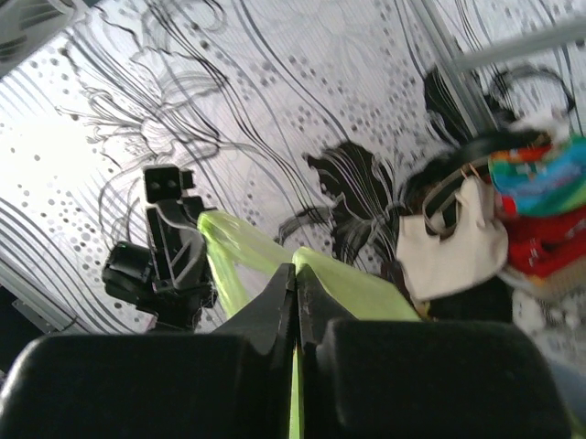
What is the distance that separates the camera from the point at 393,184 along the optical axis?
35.63 inches

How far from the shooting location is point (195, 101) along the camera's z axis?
2.442 feet

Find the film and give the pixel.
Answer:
(366, 291)

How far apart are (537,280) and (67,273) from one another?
92.5 centimetres

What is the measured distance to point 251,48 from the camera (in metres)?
0.744

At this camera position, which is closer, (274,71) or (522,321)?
(522,321)

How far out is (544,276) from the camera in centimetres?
59.9

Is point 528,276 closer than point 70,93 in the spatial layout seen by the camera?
Yes

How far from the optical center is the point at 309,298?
0.100 m

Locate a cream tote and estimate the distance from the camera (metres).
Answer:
[453, 240], 0.771 metres

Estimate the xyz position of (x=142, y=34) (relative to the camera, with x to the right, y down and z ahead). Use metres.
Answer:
(-0.299, -0.374, 0.691)

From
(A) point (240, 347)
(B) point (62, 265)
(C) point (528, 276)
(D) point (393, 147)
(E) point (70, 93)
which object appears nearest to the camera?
(A) point (240, 347)

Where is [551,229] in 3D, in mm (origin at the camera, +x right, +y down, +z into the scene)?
(465, 8, 636)

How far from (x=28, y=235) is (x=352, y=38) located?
2.652ft

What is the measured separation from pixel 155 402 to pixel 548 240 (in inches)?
29.13

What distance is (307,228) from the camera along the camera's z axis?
2.876ft

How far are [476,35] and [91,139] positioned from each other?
2.710ft

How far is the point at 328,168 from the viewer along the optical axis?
33.53 inches

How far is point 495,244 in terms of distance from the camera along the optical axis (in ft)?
2.158
